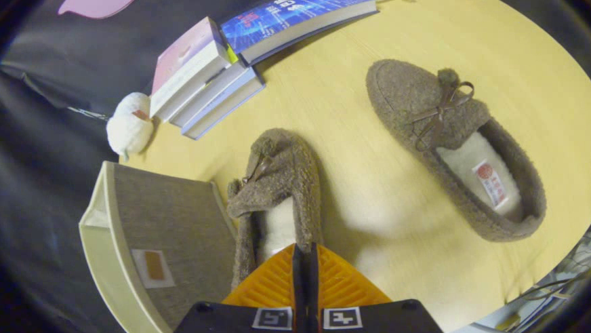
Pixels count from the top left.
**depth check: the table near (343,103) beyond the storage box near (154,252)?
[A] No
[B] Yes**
[B]

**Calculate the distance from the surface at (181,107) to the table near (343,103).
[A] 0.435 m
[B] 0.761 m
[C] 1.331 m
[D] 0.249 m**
[D]

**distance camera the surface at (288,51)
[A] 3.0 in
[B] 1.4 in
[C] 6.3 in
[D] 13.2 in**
[D]

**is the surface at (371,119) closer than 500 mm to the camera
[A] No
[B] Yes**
[B]

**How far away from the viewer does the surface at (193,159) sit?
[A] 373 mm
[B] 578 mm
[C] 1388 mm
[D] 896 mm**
[A]

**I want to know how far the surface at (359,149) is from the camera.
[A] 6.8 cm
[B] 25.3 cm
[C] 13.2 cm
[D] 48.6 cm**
[B]

